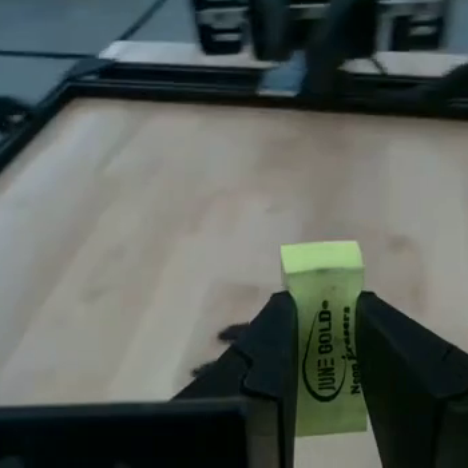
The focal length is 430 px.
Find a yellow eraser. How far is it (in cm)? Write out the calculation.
Position in the image: (324, 265)
Edge pixels: (320, 242), (336, 432)
Size in pixels = √((336 - 320)² + (432 - 242)²) = 191 px
True size ≈ 4.7 cm
Distance = focal length × true size / size in pixels = 430 × 4.7 / 191 = 10.6 cm
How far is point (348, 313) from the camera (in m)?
0.10
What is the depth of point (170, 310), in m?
0.37
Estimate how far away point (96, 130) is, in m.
0.56
